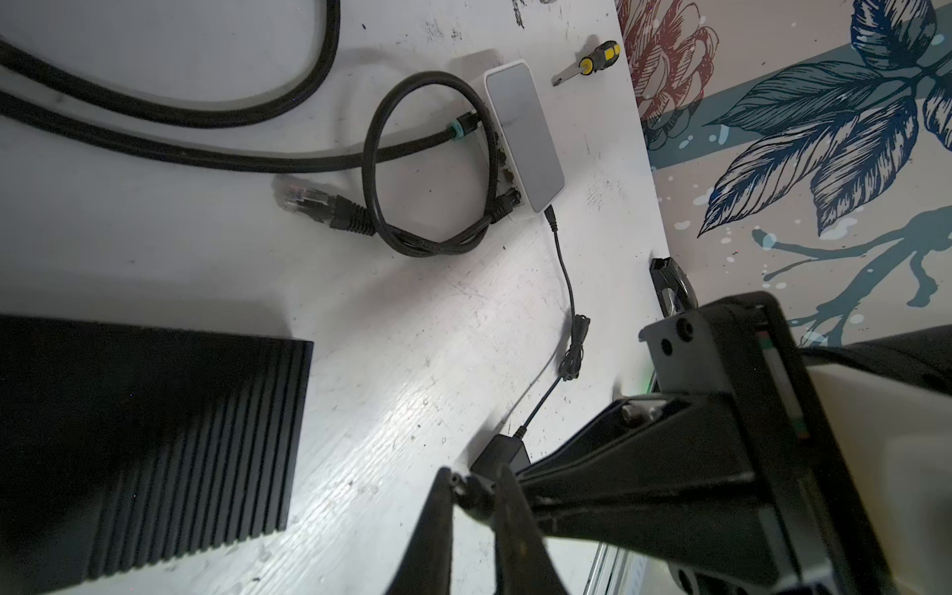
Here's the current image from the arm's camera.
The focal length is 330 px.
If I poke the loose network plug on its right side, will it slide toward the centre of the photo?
no
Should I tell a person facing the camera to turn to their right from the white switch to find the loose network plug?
yes
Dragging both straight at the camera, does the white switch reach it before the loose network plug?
no
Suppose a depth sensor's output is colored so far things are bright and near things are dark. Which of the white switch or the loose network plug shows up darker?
the loose network plug
